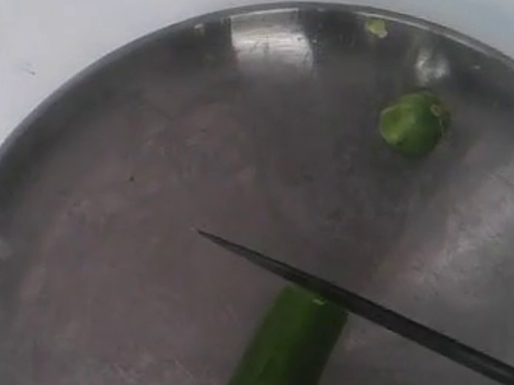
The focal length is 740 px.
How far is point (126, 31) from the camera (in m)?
0.30
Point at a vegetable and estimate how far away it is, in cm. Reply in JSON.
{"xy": [278, 373], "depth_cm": 24.8}
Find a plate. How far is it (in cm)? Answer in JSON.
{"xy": [79, 299], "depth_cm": 26.6}
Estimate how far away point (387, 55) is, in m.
0.28
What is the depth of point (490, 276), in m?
0.26
